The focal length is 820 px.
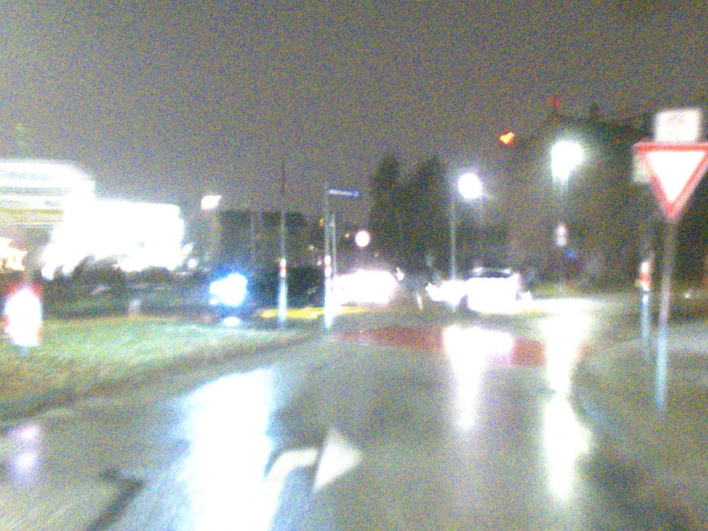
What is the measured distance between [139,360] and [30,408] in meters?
3.40

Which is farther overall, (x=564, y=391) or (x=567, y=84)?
(x=564, y=391)

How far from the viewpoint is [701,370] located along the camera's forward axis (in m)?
11.9

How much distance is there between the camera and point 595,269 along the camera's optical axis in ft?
207

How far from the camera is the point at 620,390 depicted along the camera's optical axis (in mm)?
9581

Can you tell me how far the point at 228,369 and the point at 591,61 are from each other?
22.7 feet

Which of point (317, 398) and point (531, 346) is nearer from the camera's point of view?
point (317, 398)

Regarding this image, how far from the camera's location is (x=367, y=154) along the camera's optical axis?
37631mm

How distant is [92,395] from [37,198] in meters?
3.99

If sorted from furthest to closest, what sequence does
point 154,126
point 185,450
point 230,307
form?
point 230,307
point 154,126
point 185,450

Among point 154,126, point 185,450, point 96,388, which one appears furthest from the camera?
point 154,126

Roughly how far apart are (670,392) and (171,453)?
580 centimetres

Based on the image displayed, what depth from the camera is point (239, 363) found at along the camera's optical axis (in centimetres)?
1311

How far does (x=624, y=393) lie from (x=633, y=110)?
2956 mm

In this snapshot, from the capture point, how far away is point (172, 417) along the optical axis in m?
8.40

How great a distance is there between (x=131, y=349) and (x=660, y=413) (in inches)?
335

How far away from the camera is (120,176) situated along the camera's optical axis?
12.8 metres

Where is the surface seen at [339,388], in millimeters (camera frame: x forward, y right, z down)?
(10608, -192, 1505)

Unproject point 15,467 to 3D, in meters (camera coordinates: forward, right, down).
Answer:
(6.44, -2.65, 1.50)

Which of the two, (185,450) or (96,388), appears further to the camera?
(96,388)

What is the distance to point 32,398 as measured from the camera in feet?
29.6

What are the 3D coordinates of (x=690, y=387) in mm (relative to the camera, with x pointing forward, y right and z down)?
(10048, 4116, 1422)

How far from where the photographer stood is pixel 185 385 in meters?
10.7
